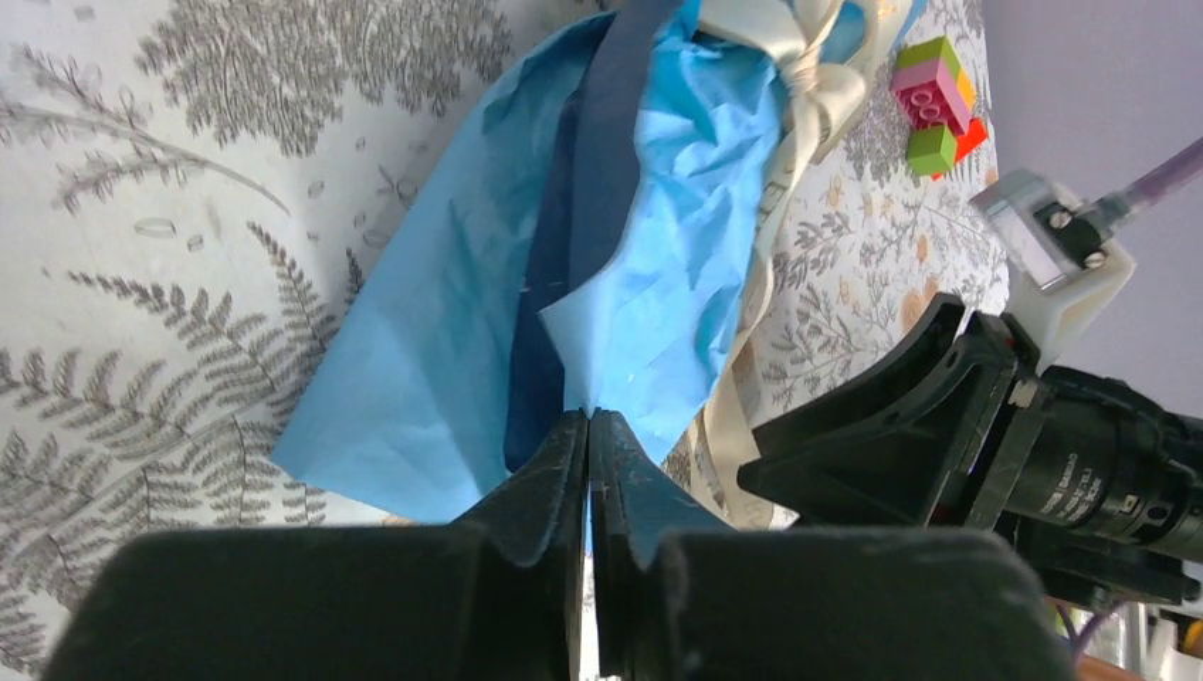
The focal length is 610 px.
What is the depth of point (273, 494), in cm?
18.1
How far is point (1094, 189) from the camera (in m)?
0.564
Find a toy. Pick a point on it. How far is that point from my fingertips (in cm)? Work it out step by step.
Where the fingertips would meet: at (595, 424), depth ≈ 14.9 cm
Toy: at (934, 141), depth ≈ 44.7 cm
Ahead = object depth - fingertip depth = 44.7 - 14.9 = 29.8 cm
Right of the fingertips ≈ 24.6 cm
Down from the fingertips ≈ -17.1 cm
Straight-line distance = sqrt(ahead^2 + right^2 + down^2) = sqrt(29.8^2 + 24.6^2 + (-17.1)^2) = 42.3 cm
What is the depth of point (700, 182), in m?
0.183
